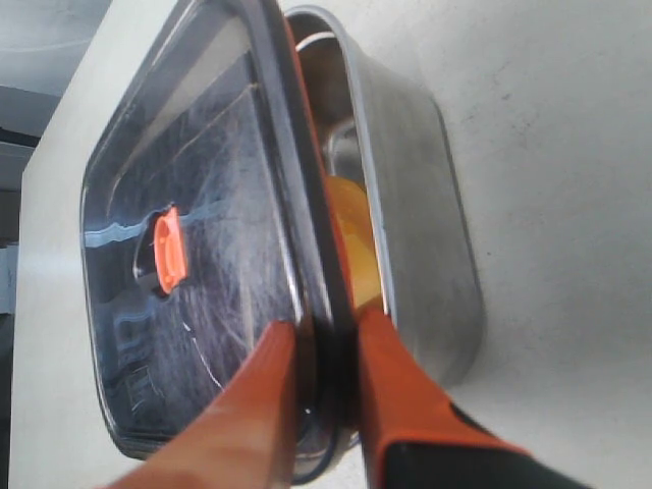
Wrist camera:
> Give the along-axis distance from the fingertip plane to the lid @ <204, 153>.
6.6cm
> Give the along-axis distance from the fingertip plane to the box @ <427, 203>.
6.3cm
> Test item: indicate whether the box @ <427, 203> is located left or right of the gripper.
right
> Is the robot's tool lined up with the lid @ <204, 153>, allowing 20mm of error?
no
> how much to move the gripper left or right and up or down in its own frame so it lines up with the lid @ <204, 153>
left: 4.1cm, then up: 3.6cm
